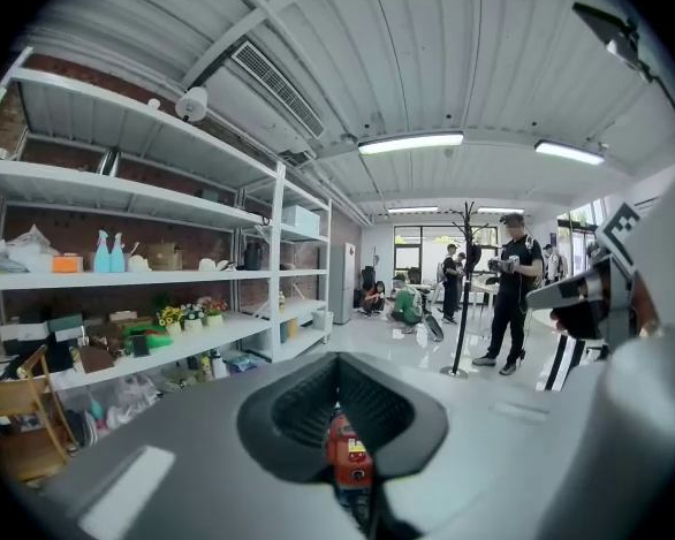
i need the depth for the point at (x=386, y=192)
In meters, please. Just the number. 3.726
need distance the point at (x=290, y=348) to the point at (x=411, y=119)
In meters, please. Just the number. 2.908
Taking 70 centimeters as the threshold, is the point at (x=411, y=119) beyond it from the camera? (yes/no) Yes.
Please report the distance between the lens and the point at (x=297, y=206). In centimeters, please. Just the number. 165.6
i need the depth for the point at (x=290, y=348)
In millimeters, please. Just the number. 1682
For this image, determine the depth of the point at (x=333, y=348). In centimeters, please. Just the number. 209.8
